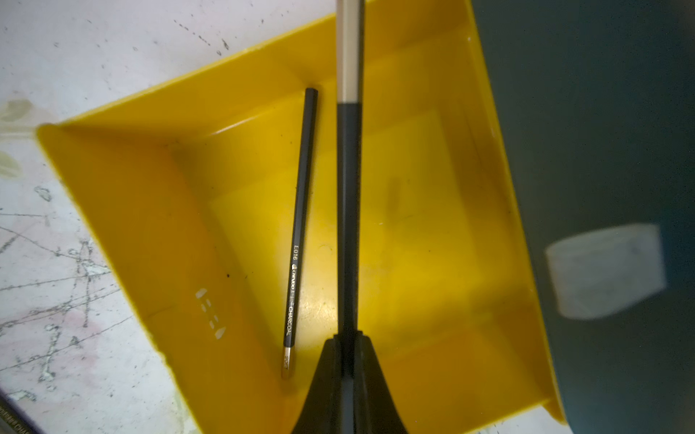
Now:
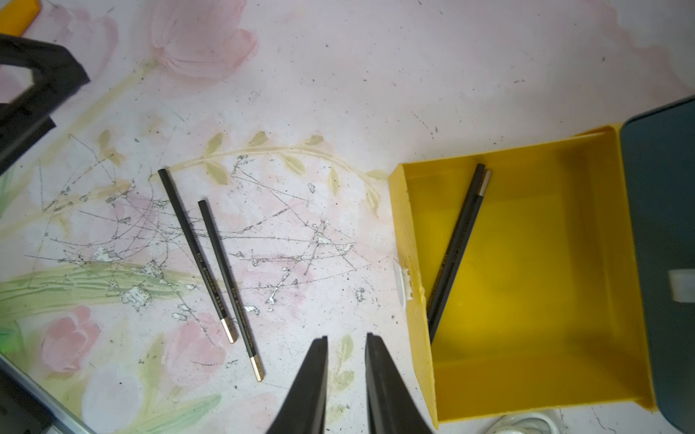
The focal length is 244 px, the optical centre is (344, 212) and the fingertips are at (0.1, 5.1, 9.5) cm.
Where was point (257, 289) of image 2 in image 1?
[18, 367]
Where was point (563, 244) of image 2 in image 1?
[451, 183]
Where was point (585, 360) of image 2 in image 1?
[494, 336]
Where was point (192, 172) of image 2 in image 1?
out of view
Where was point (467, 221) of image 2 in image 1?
[305, 186]
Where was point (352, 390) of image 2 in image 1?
out of view
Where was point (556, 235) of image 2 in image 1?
[440, 173]
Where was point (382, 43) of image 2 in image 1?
out of view
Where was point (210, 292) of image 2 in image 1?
out of view
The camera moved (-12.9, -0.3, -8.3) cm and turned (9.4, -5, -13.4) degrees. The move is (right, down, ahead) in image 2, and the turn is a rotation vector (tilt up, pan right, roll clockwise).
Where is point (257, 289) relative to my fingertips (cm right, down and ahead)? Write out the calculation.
Match in image 1: (18, 367)
Lens distortion: small
With the camera's turn undone = (18, 367) rotated by (-9.4, 5, 13.4) degrees = (16, 327)
Disparity in x = 16 - 257 = -241 px
Pixels from centre = 16 - 344 = -328 px
Depth = (focal length × move right - pixels from centre × move ahead) / disparity = (244 × (-12.9) - (-328) × (-8.3)) / (-241) = (-3147.6 - 2722.4) / (-241) = -5870 / (-241) = 24.4 cm
Right of the camera ≈ -8.7 cm
Down from the camera ≈ 7.2 cm
Offset = (right, down, depth) - fingertips = (-8.7, 7.2, 24.4) - (0.1, 5.1, 9.5) = (-8.8, 2.1, 14.9) cm
Between the fingers? no
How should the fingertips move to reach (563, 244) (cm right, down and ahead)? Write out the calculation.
Match in image 1: (451, 183)
Lens distortion: small
With the camera's turn undone = (451, 183) rotated by (-9.4, 5, 13.4) degrees = (477, 252)
Disparity in x = 477 - 563 = -86 px
Pixels from centre = 477 - 344 = 133 px
Depth = (focal length × move right - pixels from centre × move ahead) / disparity = (244 × (-12.9) - 133 × (-8.3)) / (-86) = (-3147.6 - (-1103.9)) / (-86) = -2043.7 / (-86) = 23.8 cm
Right of the camera ≈ 21.5 cm
Down from the camera ≈ 2.9 cm
Offset = (right, down, depth) - fingertips = (21.5, 2.9, 23.8) - (0.1, 5.1, 9.5) = (21.4, -2.2, 14.3) cm
Between the fingers? no
